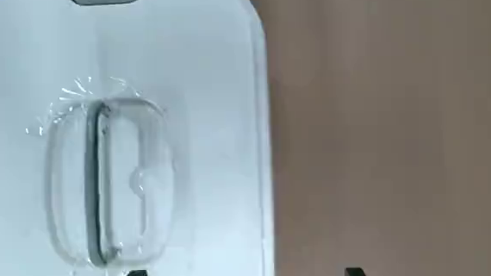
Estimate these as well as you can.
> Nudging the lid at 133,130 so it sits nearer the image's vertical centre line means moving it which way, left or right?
Right
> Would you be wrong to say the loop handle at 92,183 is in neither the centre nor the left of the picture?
Yes
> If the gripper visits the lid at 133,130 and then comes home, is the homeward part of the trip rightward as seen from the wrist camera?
Yes
